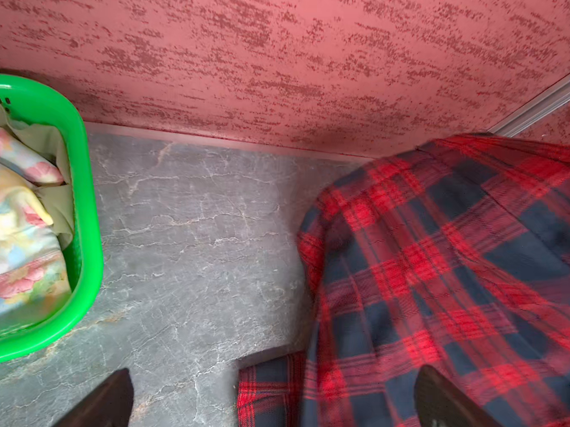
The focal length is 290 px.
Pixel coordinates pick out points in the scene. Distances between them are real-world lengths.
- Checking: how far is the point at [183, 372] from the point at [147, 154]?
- 0.293 m
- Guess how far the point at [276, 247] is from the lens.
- 0.466 m
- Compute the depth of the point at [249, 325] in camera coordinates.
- 0.396 m
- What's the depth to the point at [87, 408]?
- 0.072 m
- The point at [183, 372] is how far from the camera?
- 0.338 m
